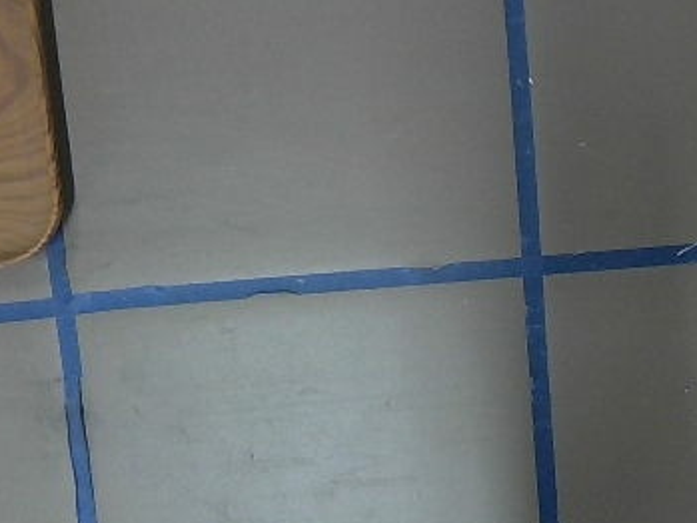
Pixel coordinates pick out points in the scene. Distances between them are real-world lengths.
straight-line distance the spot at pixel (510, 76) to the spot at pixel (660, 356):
16 cm
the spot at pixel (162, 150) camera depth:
48 cm
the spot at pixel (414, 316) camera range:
47 cm
